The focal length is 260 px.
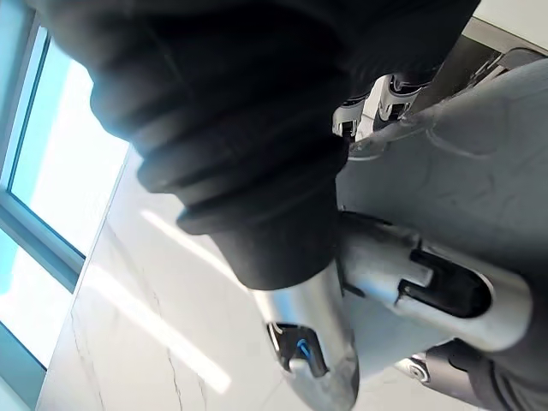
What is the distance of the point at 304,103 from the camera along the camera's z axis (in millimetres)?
54

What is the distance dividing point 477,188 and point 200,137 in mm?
85

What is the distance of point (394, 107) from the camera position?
0.148 meters

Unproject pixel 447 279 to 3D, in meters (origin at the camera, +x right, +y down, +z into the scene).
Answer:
(0.046, 0.016, 0.067)

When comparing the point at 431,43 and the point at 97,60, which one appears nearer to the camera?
the point at 97,60

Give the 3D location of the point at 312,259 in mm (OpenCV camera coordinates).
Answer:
(11, 11, 66)

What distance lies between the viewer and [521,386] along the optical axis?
65 mm

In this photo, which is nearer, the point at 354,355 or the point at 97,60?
the point at 97,60

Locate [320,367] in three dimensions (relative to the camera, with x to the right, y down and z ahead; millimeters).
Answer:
(16, 45, 77)

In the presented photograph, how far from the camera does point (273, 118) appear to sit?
2.05 inches

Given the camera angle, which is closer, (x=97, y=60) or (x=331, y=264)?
(x=97, y=60)

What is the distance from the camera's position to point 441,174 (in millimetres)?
85

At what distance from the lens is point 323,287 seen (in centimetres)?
7.0

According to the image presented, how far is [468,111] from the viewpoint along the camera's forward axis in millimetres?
84

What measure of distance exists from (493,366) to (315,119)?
0.088 metres

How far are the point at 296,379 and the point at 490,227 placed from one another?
7.5cm

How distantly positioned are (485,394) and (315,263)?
76 millimetres

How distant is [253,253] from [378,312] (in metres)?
0.047

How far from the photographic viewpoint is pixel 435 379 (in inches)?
4.29

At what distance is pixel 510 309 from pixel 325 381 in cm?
5.2

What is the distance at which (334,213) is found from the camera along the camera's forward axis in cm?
6.7
